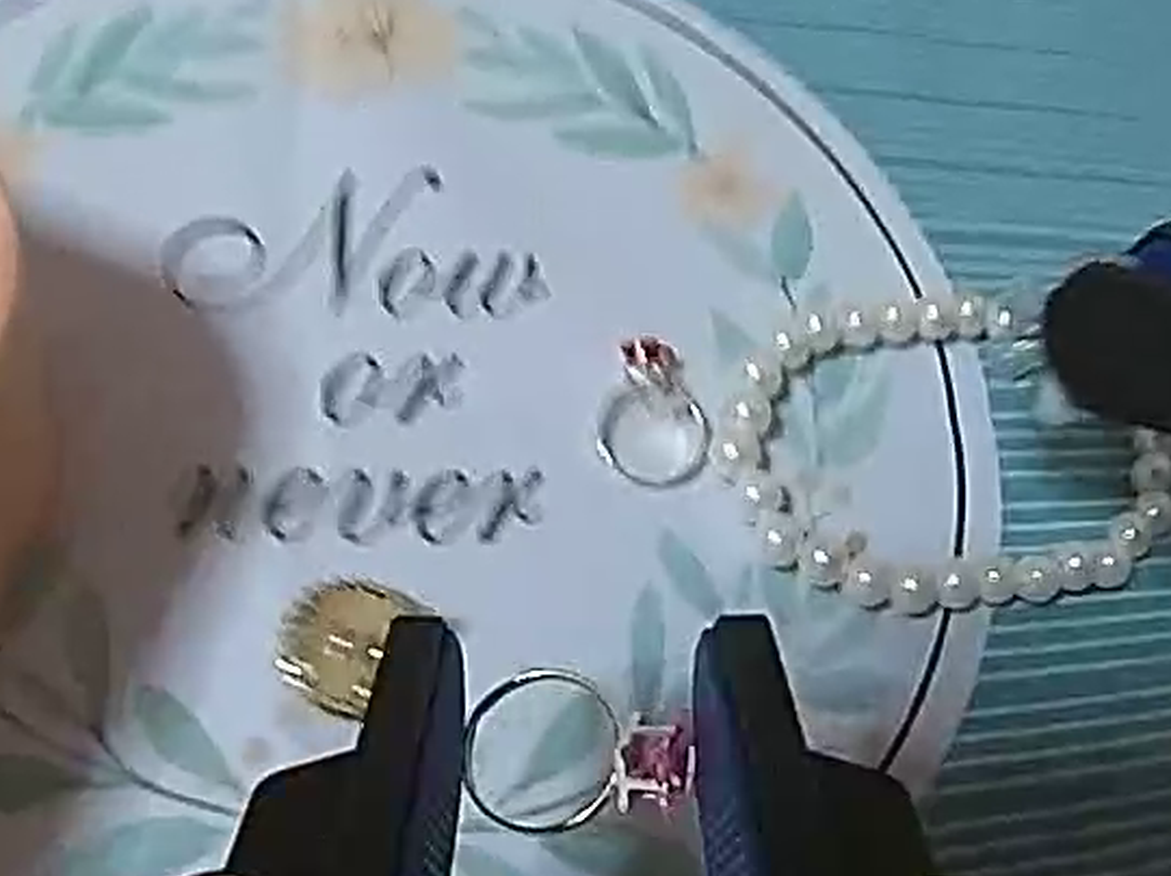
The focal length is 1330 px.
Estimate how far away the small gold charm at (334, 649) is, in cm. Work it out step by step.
Physical span: about 1.9 cm
Edge pixels: (301, 697), (380, 584)
Span in the image = sqrt((380 - 301)^2 + (697 - 584)^2) = 138 px
Depth = focal length * physical span / span in the image = 1330 * 1.9 / 138 = 18.3 cm
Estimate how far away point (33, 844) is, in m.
0.150
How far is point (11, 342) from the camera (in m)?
0.142
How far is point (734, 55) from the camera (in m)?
0.246
